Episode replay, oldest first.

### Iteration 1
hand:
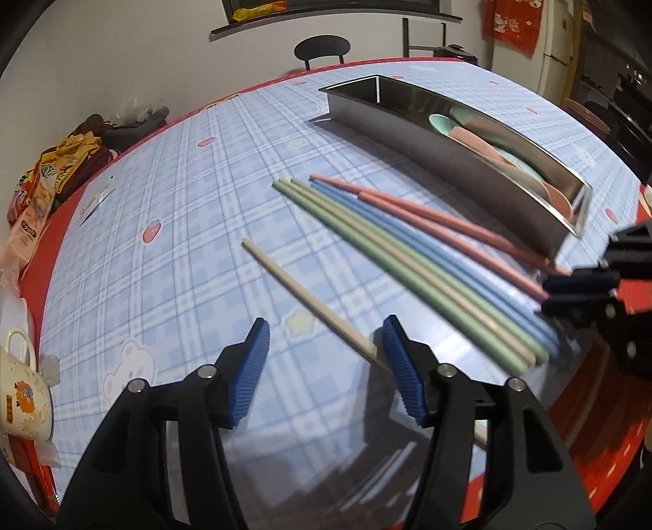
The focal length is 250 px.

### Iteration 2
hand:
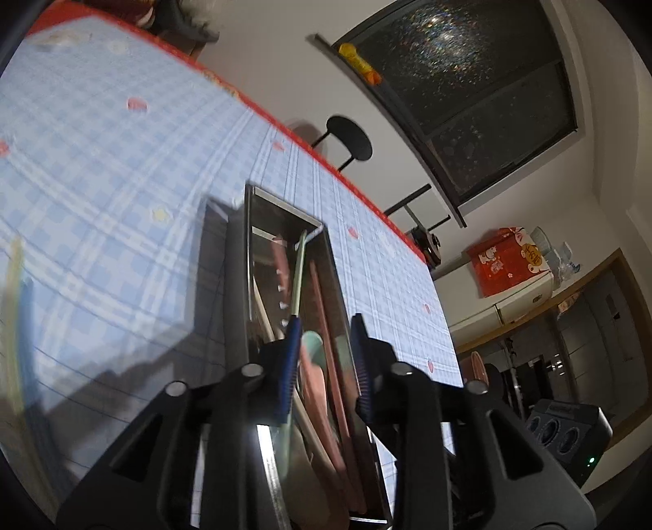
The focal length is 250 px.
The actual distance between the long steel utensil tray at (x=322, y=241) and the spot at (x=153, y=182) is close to one hundred sixty-two millimetres.
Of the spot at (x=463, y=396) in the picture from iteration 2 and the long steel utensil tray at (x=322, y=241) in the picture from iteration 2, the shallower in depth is the spot at (x=463, y=396) in the picture from iteration 2.
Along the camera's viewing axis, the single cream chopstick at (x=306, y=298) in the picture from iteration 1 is one hundred forty-one millimetres out.
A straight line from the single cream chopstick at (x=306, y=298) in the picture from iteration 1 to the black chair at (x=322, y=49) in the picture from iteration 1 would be one thousand one hundred thirty-seven millimetres long.
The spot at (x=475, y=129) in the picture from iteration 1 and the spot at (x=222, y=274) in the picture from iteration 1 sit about two hundred sixty-five millimetres from each other.
